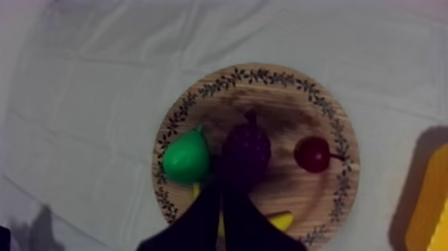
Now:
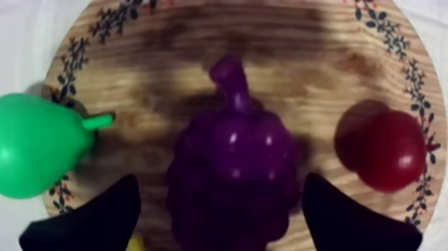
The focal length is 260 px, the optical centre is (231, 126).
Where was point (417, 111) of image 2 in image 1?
[338, 143]
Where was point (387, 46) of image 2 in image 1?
[322, 112]
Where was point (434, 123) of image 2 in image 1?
[349, 149]
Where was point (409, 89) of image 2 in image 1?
[333, 132]
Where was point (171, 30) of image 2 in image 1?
[233, 98]
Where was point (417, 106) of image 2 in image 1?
[338, 140]
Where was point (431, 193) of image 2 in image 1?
[350, 188]
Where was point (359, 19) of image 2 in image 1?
[310, 100]
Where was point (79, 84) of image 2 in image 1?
[189, 112]
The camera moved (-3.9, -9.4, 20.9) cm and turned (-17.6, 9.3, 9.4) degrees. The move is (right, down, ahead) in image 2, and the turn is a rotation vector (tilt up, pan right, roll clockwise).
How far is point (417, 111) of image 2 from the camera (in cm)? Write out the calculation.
Match in image 1: (338, 143)
Lens distortion: too large to triangulate
Depth ≈ 14.3 cm
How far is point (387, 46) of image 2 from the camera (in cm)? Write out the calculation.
Match in image 1: (322, 112)
Lens distortion: too large to triangulate
Depth ≈ 13.7 cm
